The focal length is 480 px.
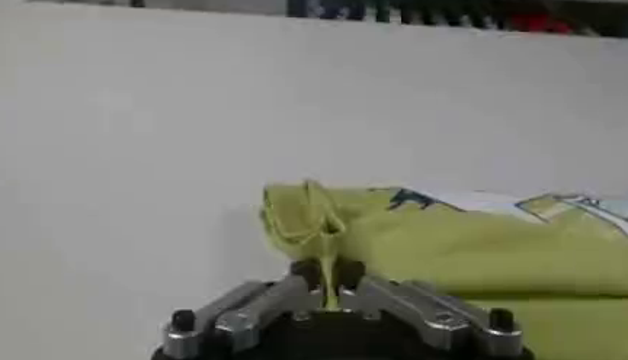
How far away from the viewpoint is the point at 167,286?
221mm

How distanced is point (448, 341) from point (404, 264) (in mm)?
87

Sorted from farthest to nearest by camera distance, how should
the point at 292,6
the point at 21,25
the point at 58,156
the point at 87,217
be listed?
the point at 292,6 → the point at 21,25 → the point at 58,156 → the point at 87,217

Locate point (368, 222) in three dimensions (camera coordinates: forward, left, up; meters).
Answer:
(0.240, -0.027, -0.021)

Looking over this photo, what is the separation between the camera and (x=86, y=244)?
0.784 ft

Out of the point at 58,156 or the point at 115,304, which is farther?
the point at 58,156

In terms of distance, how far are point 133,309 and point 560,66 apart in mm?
483

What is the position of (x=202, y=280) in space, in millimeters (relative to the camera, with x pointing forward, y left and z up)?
(226, 52, -47)

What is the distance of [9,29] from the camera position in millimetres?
493

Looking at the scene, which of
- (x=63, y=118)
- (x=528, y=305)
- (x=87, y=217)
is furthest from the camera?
(x=63, y=118)

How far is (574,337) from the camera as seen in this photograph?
198 mm

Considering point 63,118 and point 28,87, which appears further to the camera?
point 28,87

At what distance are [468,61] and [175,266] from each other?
386 mm

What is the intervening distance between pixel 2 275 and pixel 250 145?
0.541ft

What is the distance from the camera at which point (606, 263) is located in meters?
0.227

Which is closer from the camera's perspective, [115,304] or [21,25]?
[115,304]

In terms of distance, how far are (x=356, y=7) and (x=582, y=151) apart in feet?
3.785

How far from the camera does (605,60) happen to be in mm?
529

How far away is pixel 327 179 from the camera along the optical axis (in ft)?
0.994

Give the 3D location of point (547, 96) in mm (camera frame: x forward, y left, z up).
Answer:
(434, -210, 76)

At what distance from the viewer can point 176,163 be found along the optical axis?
30.5 cm

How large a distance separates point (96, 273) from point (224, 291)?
0.062 meters

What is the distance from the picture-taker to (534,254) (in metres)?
0.228
